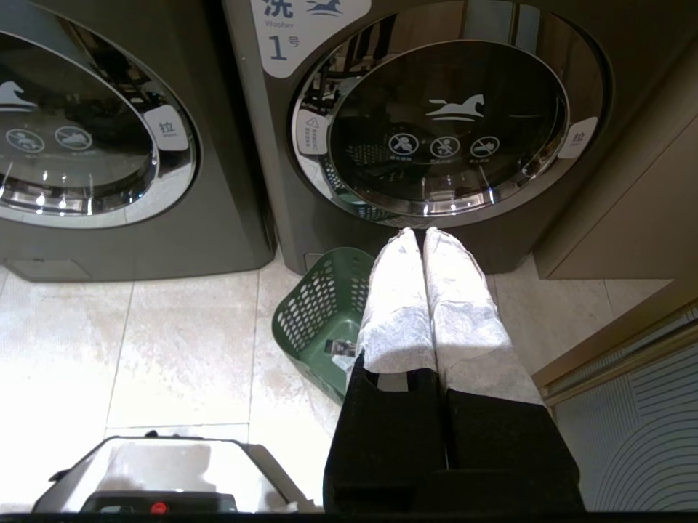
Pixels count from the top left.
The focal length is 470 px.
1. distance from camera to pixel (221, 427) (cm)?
Around 115.0cm.
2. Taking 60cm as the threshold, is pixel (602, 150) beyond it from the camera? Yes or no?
yes
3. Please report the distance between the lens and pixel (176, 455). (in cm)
Somewhere near 96.8cm.
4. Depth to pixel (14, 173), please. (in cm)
Roughly 90.2cm.
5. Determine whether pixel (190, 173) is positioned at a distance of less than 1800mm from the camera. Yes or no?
yes
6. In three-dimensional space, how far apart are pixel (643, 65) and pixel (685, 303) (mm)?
Estimated: 367mm.
